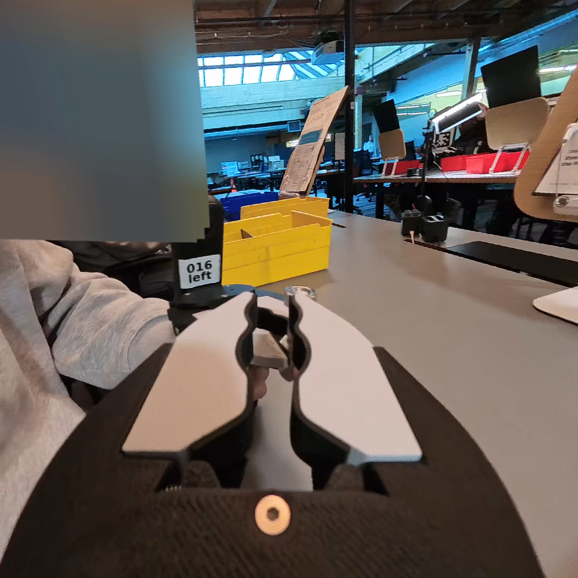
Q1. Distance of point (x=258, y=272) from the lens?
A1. 58.1 cm

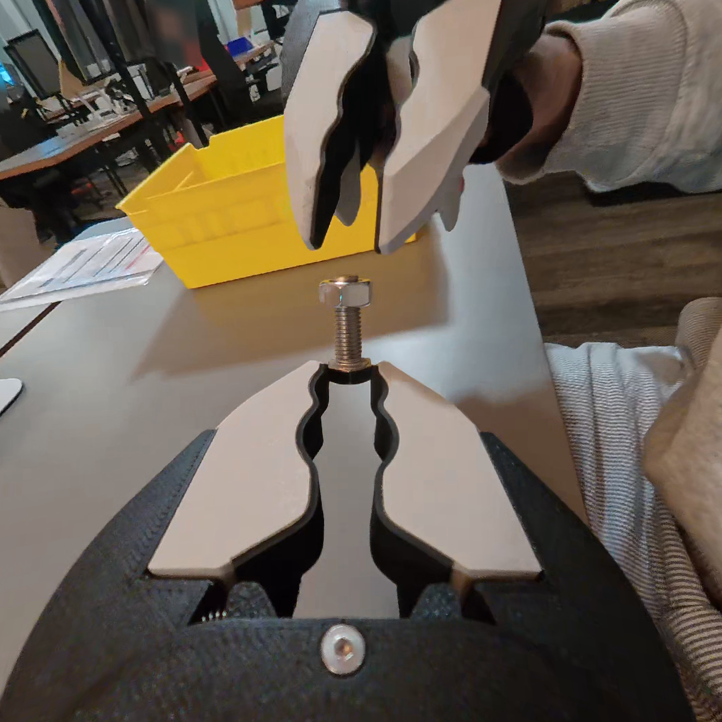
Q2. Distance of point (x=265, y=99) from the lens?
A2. 342.5 cm

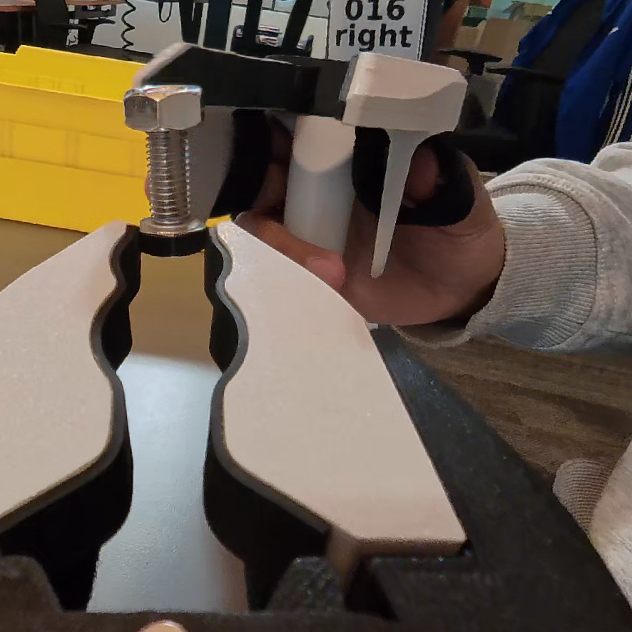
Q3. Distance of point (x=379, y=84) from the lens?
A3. 12.8 cm

